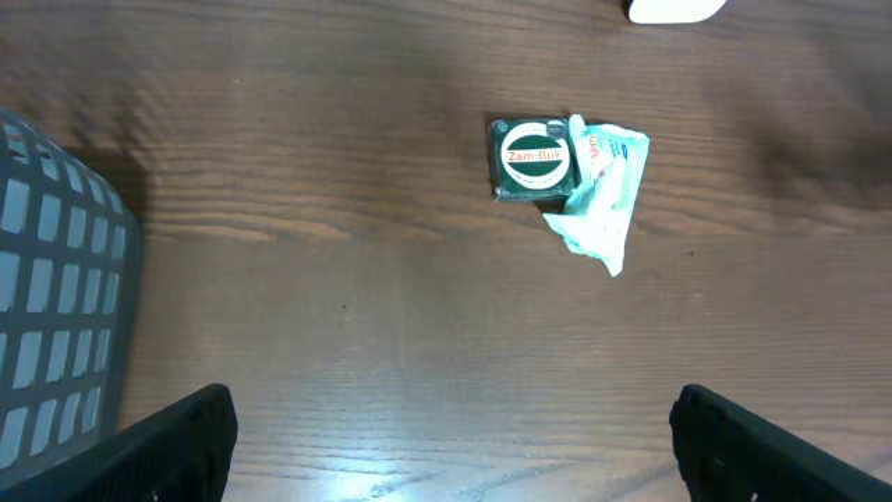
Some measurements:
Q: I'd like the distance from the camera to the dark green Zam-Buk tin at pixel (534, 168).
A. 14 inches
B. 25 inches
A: A.
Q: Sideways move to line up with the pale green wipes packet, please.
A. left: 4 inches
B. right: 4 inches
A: B.
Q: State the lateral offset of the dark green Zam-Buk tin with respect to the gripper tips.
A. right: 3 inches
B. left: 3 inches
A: A.
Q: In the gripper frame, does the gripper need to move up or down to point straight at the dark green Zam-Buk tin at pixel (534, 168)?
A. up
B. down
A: B.
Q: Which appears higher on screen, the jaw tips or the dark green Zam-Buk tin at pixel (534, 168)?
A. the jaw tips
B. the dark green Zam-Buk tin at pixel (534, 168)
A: B.
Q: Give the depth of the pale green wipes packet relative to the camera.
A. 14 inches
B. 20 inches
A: A.
